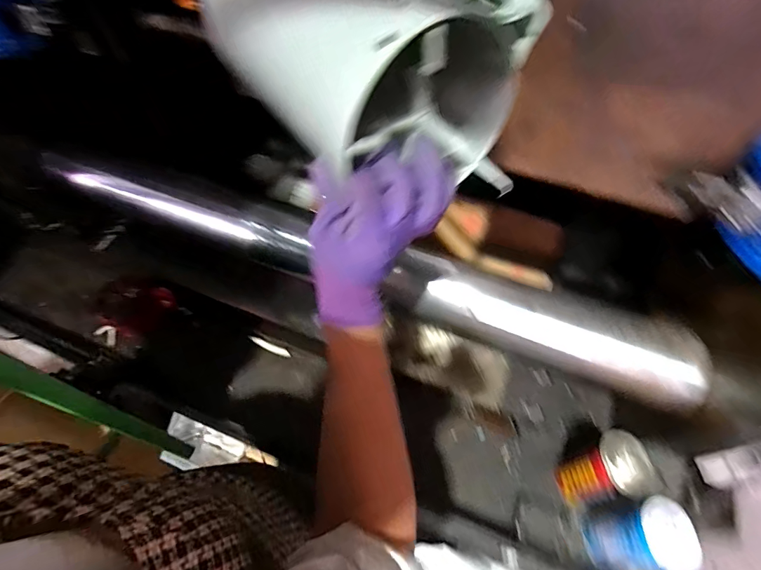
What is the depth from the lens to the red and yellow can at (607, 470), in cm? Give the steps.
Edges: (554, 473), (658, 473)
Real size across the line of sight ≈ 15.3 cm
Size in pixels = 658 - 554 = 104 px
Focal length ≈ 400 px
Depth = focal length × real size / size in pixels = 400 × 15.3 / 104 = 58.8 cm
